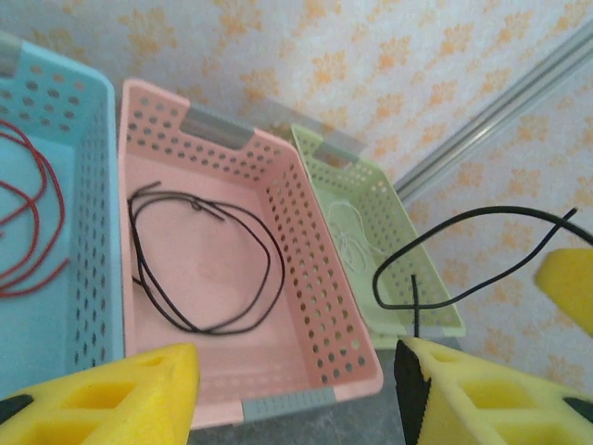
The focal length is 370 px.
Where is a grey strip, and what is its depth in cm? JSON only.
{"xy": [575, 51], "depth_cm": 56.6}
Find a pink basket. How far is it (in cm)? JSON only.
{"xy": [309, 357], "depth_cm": 36.3}
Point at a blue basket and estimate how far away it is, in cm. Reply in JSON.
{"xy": [60, 329], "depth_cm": 25.0}
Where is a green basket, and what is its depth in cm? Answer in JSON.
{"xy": [369, 224], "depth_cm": 60.1}
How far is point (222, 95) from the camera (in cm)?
46.2
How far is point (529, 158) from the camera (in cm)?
61.7
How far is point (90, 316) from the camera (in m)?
0.22
